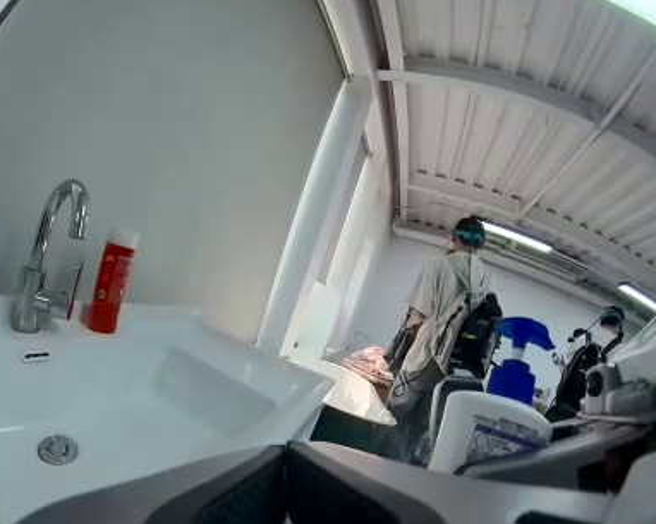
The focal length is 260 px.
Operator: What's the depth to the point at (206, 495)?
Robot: It's about 4.7 centimeters away.
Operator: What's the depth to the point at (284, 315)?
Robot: It's about 153.1 centimeters away.
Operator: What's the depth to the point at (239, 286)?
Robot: It's about 120.4 centimeters away.
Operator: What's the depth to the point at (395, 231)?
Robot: It's about 413.5 centimeters away.
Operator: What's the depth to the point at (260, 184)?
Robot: It's about 117.7 centimeters away.
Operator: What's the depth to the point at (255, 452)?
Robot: It's about 7.9 centimeters away.
